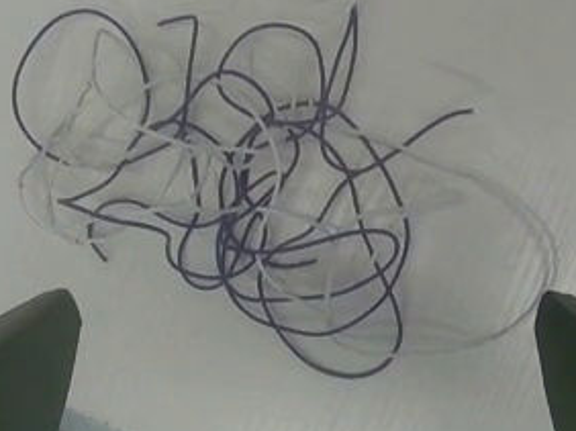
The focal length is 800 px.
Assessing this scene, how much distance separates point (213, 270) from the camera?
0.357 m

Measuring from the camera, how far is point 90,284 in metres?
0.368

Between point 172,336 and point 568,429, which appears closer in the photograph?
point 568,429

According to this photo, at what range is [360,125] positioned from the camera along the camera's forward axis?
0.347m

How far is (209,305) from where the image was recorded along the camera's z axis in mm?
358

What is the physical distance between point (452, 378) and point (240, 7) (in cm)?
18.8

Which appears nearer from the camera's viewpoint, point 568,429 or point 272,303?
point 568,429

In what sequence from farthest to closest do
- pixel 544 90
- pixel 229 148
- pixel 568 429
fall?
pixel 229 148 → pixel 544 90 → pixel 568 429

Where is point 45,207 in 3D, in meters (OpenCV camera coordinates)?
(-0.112, -0.004, 0.373)

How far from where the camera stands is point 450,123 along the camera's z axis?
34.0 cm

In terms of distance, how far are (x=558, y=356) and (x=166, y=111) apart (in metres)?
0.257

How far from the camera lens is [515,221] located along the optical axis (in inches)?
13.17

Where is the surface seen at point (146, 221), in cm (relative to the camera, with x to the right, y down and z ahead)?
(-6.4, 0.3, 36.3)

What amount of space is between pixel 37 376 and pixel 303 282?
0.734ft

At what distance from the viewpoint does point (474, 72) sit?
1.112 feet

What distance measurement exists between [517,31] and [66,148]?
8.19 inches

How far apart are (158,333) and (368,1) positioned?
0.574 feet

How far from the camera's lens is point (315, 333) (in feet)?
1.131

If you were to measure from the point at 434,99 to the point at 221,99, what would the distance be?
3.69 inches

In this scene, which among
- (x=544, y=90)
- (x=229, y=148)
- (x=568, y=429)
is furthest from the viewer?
(x=229, y=148)

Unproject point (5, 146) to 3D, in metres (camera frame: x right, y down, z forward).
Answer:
(-0.133, -0.033, 0.377)

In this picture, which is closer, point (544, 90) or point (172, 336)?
point (544, 90)

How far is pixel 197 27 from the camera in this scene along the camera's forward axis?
1.153 ft
